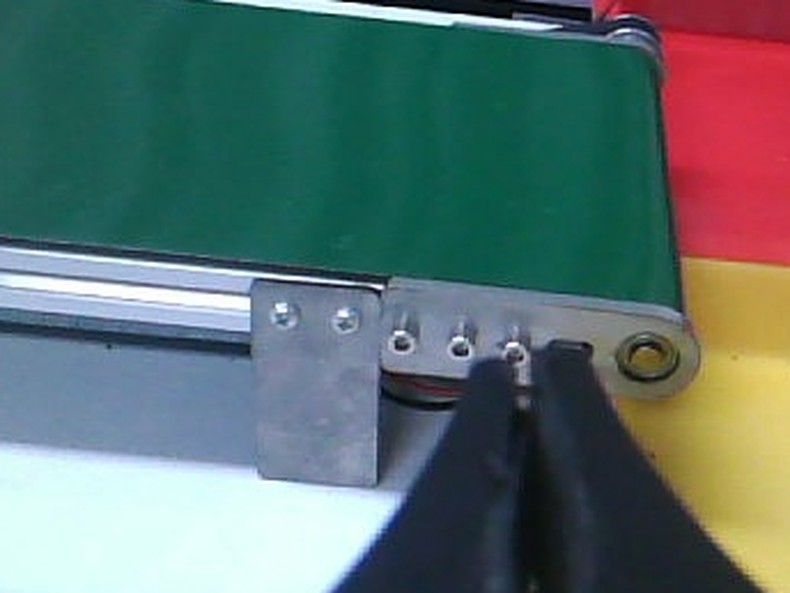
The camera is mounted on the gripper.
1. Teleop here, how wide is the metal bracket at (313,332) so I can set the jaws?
Somewhere near 3.3 cm.
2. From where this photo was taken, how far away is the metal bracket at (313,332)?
I'd estimate 29.1 cm.
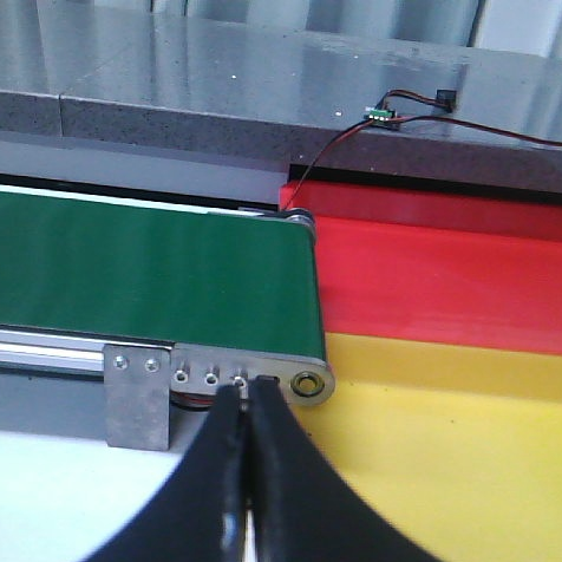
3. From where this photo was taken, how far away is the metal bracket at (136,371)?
I'd estimate 29.2 cm.
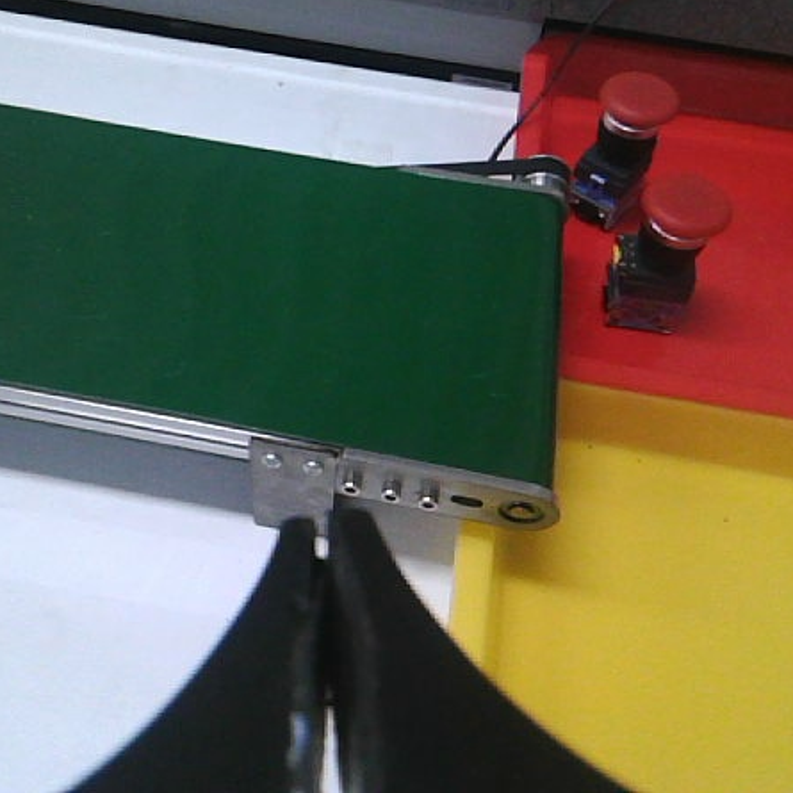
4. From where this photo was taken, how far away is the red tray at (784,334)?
I'd estimate 44.5 cm.
